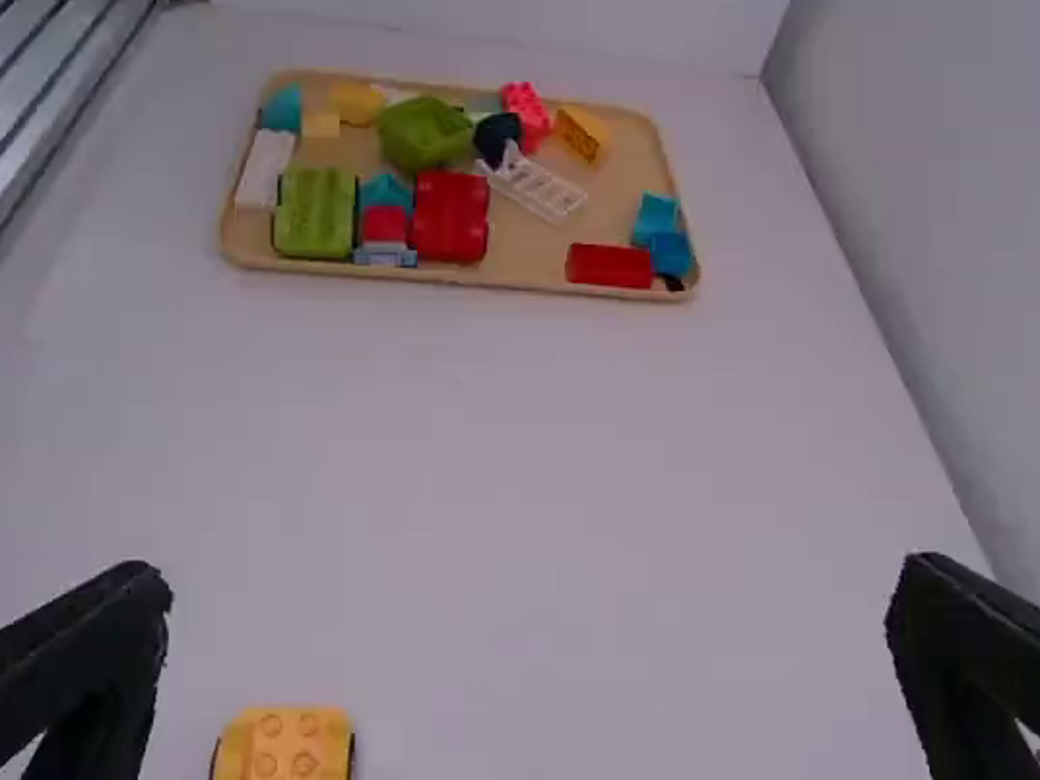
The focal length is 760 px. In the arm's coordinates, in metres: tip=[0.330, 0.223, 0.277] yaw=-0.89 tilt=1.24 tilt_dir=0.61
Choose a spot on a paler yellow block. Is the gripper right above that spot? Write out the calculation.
Paler yellow block: at (282, 742)
Going straight down, the gripper lands: below the image
Gap right in the image ≈ -0.060 m
Gap up in the image ≈ 0.061 m
Image right, in the arm's axes = (cos(yaw), sin(yaw)) = (cos(-0.89), sin(-0.89)) = (0.629, -0.777)
Image up, in the arm's axes = (-sin(yaw), cos(yaw)) = (0.777, 0.629)
Move = gap right × image right + gap up × image up = -0.060 × (0.629, -0.777) + 0.061 × (0.777, 0.629) = (0.010, 0.085) m
Goal = tip + move = (0.330, 0.223) + (0.010, 0.085) = (0.340, 0.308) m
Distance to move = √(0.010² + 0.085²) = 0.086 m
Lined up (within 0.02 m)? 0.086 ≥ 0.02, so no
